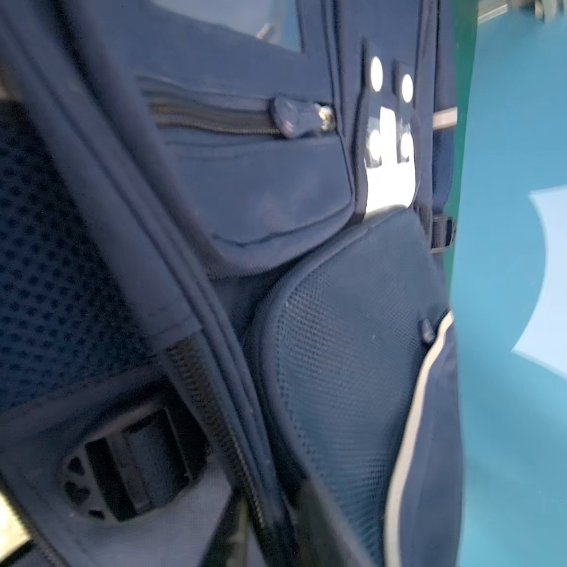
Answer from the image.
Prompt: Whether the backpack located at (15, 304) is to the gripper's right.
Response: nope

Prompt: How far must the end effector travel sideways and vertically to aim directly at the zipper located at (289, 119)? Tell me briefly.
Response: The move is 0.5 cm to the right and 8.9 cm up.

Prompt: I'd like to know the vertical offset, gripper frame, from my fingers' line to the backpack located at (15, 304). Tell me briefly.
Response: Shift 5.5 cm up to line up.

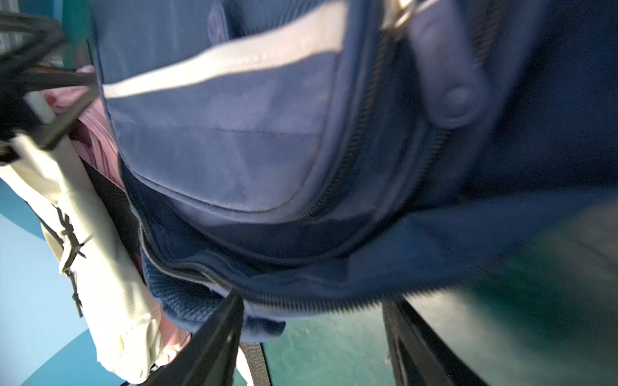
Prompt: Whether the backpack located at (273, 98) is to the gripper's right.
Response: nope

Prompt: I'd like to know the vertical offset, gripper frame, from my fingers' line to the backpack located at (273, 98). Tell me briefly.
Response: Shift 8.0 cm up to line up.

